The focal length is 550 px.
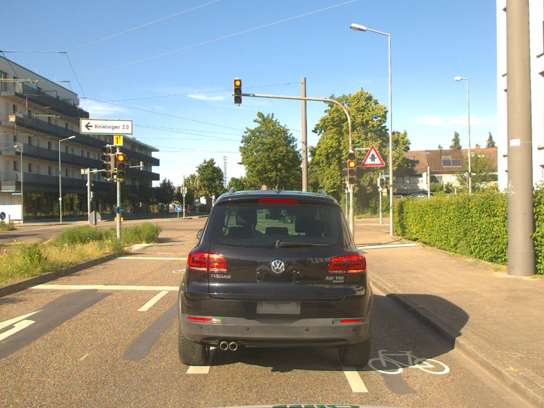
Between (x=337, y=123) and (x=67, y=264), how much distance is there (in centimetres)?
4099

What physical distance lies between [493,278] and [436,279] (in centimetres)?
109

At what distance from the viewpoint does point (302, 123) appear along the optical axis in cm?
5165

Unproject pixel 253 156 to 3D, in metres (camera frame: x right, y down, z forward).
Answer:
(-2.30, -5.58, 68.24)

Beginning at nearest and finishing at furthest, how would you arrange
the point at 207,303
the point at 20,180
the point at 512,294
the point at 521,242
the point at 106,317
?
1. the point at 207,303
2. the point at 106,317
3. the point at 512,294
4. the point at 521,242
5. the point at 20,180

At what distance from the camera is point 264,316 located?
4.60 metres

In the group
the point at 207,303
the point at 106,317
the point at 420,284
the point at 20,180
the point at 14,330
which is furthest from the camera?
the point at 20,180

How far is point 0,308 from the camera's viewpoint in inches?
319

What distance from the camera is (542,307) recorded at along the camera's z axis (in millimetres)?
7402

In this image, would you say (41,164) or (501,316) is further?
(41,164)

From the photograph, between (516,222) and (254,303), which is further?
(516,222)

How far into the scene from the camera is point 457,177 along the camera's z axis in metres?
61.9

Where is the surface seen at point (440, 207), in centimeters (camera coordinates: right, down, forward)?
(523, 11, 1688)

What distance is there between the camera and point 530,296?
324 inches

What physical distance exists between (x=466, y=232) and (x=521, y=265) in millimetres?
4091

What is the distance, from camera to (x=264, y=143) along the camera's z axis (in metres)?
67.4

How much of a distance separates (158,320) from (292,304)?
3.26 metres

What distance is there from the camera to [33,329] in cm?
679

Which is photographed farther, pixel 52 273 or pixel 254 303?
pixel 52 273

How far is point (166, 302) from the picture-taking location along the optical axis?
8.65 m

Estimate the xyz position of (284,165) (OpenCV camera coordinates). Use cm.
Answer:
(149, -451, 6784)

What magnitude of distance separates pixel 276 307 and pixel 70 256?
10116mm

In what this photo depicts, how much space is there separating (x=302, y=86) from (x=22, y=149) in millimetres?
32110
